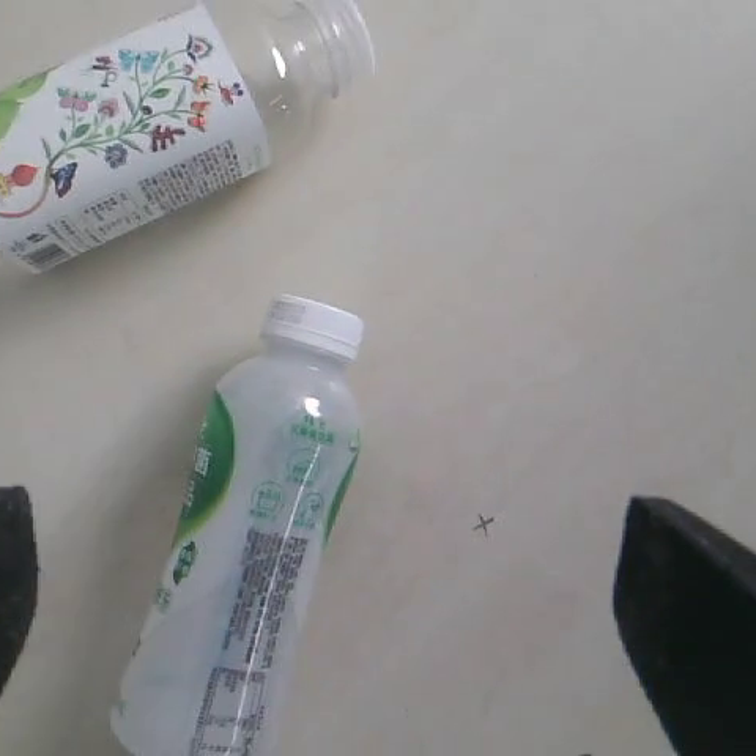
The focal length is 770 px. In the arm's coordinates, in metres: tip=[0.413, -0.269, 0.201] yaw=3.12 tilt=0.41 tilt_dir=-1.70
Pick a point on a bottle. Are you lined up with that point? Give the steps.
Bottle: at (203, 681)
Going straight down, the gripper lands at: (311, 453)
Gap right in the picture ≈ -0.036 m
Gap up in the picture ≈ -0.079 m
Picture right, in the arm's axes = (cos(yaw), sin(yaw)) = (cos(3.12), sin(3.12)) = (-1.000, 0.022)
Picture up, in the arm's axes = (-sin(yaw), cos(yaw)) = (-0.022, -1.000)
Move = gap right * picture right + gap up * picture up = -0.036 * (-1.000, 0.022) + (-0.079) * (-0.022, -1.000) = (0.038, 0.078) m
Target = tip + move = (0.413, -0.269) + (0.038, 0.078) = (0.451, -0.191) m
Length of the move = sqrt(0.038^2 + 0.078^2) = 0.087 m
Lined up (within 0.02 m)? 0.087 >= 0.02, so no
